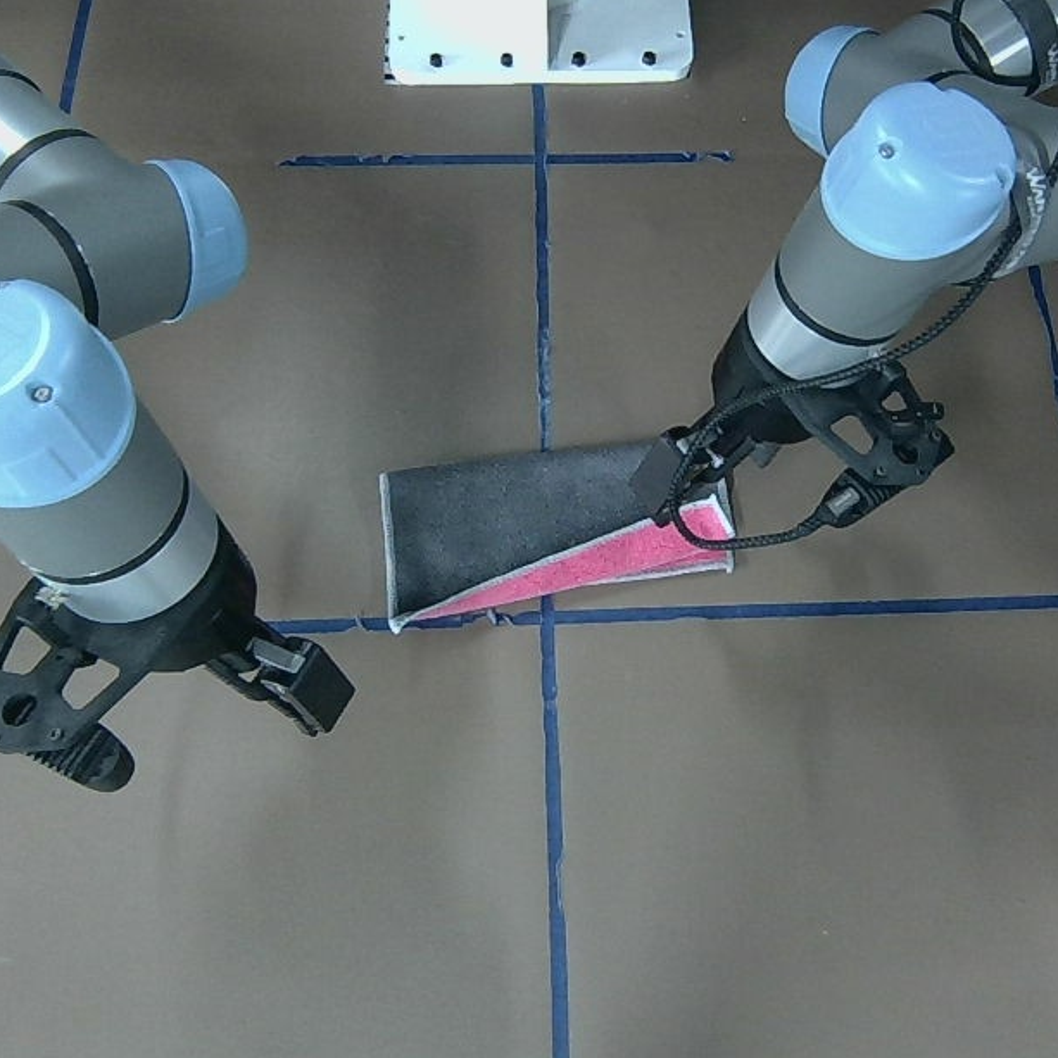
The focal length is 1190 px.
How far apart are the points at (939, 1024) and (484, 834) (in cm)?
30.9
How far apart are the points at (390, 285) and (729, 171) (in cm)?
29.8
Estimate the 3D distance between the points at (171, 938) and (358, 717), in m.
0.173
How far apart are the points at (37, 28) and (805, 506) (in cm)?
77.3
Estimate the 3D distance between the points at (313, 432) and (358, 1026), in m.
0.406
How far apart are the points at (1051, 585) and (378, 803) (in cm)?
49.5
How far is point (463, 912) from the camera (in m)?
0.752
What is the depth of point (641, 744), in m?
0.805
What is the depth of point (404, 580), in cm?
82.8
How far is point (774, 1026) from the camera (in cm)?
73.2
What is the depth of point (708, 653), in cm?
82.8
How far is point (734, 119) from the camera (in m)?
1.020
